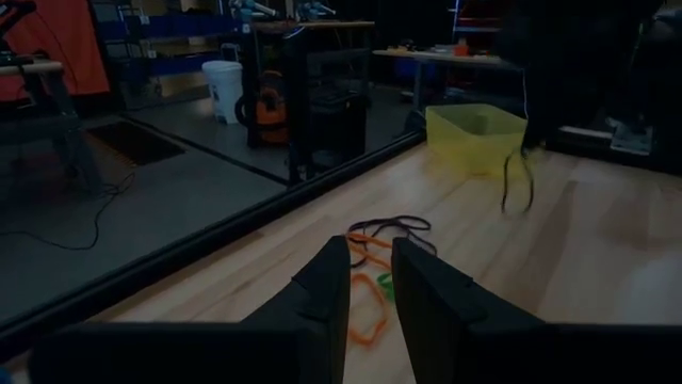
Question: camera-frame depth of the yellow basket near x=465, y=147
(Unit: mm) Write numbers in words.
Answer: five hundred eleven millimetres

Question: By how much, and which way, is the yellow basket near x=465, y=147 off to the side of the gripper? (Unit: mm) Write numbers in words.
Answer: right one hundred sixty-nine millimetres

